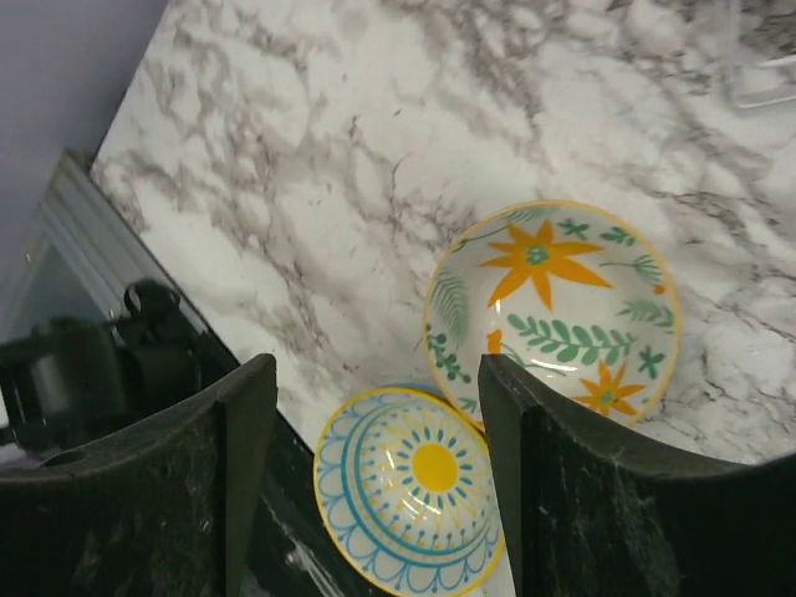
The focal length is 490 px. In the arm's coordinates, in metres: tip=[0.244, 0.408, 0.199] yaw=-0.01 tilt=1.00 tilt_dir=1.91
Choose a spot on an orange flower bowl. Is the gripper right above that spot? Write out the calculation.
Orange flower bowl: at (554, 285)
Spot straight below the gripper: (508, 338)
Offset right in the image ~ 0.026 m
Offset up in the image ~ 0.030 m
Image right, in the arm's axes = (cos(yaw), sin(yaw)) = (cos(-0.01), sin(-0.01)) = (1.000, -0.010)
Image up, in the arm's axes = (-sin(yaw), cos(yaw)) = (0.010, 1.000)
Move = offset right * image right + offset up * image up = 0.026 * (1.000, -0.010) + 0.030 * (0.010, 1.000) = (0.026, 0.030) m
Goal = tip + move = (0.244, 0.408) + (0.026, 0.030) = (0.270, 0.438) m
Distance to move = sqrt(0.026**2 + 0.030**2) = 0.040 m
Lined up (within 0.02 m)? 0.040 >= 0.02, so no
